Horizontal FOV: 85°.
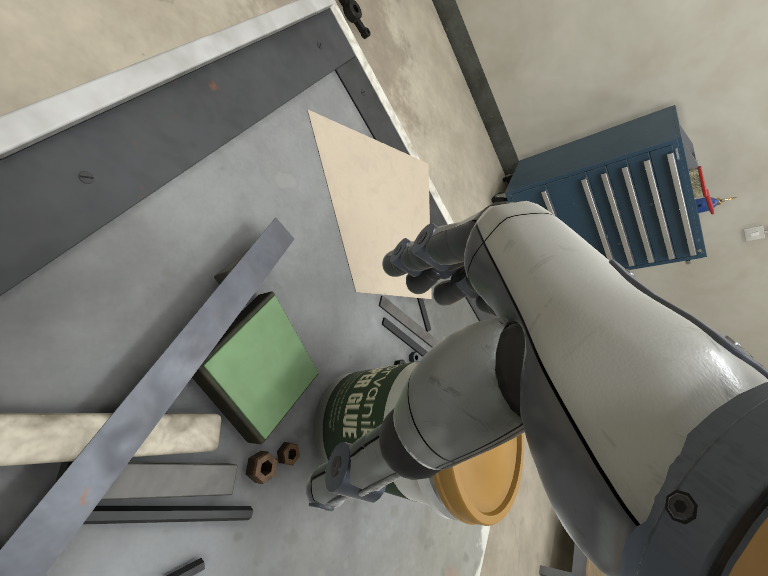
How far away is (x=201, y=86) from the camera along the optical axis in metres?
0.324

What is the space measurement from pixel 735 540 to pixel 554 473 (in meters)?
0.030

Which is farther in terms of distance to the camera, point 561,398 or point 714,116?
point 714,116

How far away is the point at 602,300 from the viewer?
8.6 centimetres

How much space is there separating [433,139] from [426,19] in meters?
0.728

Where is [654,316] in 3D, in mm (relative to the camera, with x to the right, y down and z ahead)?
(51, 5, 79)

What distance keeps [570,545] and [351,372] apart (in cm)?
299.7

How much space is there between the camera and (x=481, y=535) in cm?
53.8

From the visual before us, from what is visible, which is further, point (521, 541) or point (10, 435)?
point (521, 541)

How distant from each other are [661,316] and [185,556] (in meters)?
0.303

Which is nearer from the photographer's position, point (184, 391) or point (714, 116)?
point (184, 391)

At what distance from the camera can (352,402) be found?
1.088ft

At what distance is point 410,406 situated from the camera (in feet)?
0.366

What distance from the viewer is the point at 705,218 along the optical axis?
2.491m

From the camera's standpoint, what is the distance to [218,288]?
28.3 centimetres

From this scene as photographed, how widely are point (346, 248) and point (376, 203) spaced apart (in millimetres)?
79

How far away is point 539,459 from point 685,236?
2.588 metres

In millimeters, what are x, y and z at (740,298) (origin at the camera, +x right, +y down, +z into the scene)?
(2293, 68, 2697)

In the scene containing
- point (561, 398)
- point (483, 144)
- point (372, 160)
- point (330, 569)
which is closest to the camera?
point (561, 398)

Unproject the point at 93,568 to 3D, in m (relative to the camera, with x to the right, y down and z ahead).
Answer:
(-0.157, 0.152, 0.227)

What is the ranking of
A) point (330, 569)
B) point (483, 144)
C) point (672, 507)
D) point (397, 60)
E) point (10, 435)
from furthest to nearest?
1. point (483, 144)
2. point (397, 60)
3. point (330, 569)
4. point (10, 435)
5. point (672, 507)

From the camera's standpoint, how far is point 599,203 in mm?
2232

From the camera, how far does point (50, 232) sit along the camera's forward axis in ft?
0.768
